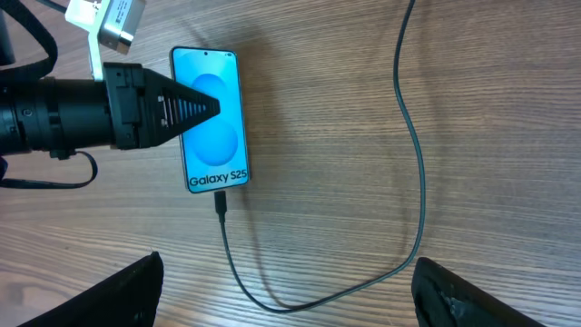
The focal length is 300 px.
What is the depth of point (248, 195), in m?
0.340
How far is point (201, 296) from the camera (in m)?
0.377
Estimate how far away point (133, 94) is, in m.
0.230
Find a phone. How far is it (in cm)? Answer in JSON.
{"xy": [204, 67], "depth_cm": 29.4}
